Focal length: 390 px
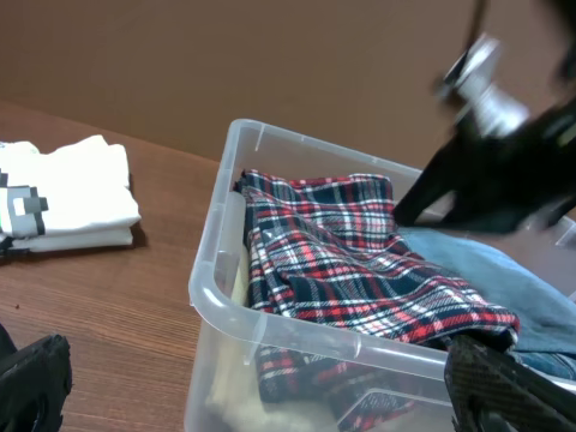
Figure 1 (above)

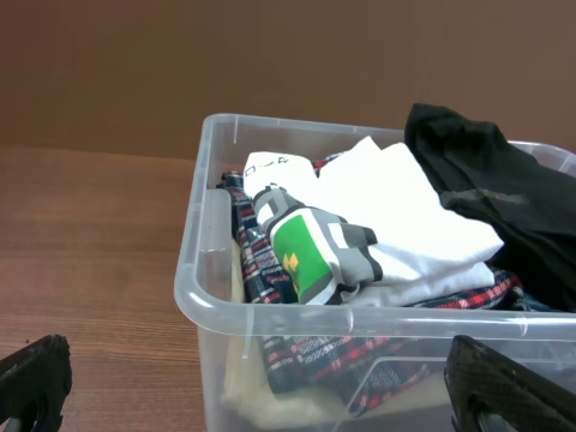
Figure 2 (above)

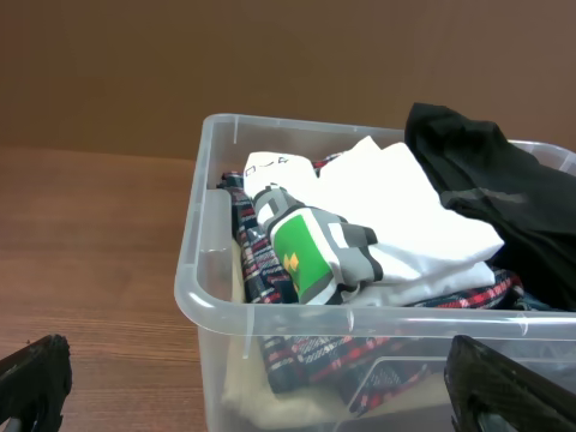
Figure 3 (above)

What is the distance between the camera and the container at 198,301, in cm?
16.1 centimeters.
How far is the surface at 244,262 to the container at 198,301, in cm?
12.9 centimeters.
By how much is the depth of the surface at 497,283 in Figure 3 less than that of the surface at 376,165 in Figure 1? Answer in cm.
14.9 centimeters.
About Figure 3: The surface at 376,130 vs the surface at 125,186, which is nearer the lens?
The surface at 376,130.
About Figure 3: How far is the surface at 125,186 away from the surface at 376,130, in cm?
32.6 centimeters.
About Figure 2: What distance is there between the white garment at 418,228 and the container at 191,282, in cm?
15.1 centimeters.
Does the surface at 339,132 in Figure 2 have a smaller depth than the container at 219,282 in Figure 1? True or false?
False.
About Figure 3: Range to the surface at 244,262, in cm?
29.0 centimeters.
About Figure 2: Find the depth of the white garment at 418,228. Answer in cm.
25.0 centimeters.
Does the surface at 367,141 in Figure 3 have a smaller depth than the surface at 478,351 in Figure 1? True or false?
False.
